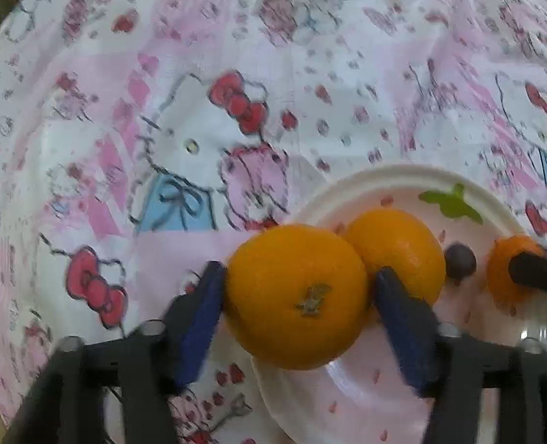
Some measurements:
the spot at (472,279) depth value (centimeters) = 17
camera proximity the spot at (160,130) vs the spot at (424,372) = spot at (424,372)
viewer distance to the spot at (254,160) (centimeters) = 19
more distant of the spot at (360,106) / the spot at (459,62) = spot at (459,62)
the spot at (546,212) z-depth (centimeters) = 17
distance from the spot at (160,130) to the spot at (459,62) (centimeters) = 29
